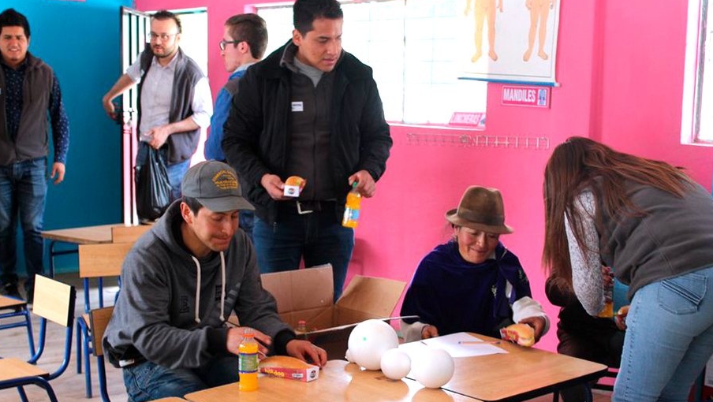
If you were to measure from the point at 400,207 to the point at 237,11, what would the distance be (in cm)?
222

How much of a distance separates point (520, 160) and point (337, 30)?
1.58 meters

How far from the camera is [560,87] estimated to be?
4.49m

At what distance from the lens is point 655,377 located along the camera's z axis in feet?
8.26

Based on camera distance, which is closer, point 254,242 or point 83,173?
point 254,242

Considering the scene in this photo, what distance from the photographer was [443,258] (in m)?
3.43

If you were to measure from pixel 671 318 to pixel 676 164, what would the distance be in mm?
1848

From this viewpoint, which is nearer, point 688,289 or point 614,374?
point 688,289

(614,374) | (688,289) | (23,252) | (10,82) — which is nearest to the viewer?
(688,289)

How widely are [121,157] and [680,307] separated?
6.01 meters

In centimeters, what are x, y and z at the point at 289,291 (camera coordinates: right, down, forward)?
(-28, 37, 343)

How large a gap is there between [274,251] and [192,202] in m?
0.96

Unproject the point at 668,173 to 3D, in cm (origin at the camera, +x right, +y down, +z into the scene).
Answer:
(99, -9, 265)

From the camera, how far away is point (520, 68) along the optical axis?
4639mm

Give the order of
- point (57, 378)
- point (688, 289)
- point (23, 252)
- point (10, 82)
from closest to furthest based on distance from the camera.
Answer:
point (688, 289), point (57, 378), point (10, 82), point (23, 252)

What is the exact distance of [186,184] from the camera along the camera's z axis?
9.11 feet

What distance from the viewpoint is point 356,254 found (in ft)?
18.8

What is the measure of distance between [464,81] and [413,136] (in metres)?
0.48

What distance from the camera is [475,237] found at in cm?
337

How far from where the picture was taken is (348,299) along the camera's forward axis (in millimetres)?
3582

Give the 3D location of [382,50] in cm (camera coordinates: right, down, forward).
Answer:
(17, -103, 569)

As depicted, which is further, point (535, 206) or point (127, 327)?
point (535, 206)

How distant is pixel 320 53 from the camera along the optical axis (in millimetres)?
3622
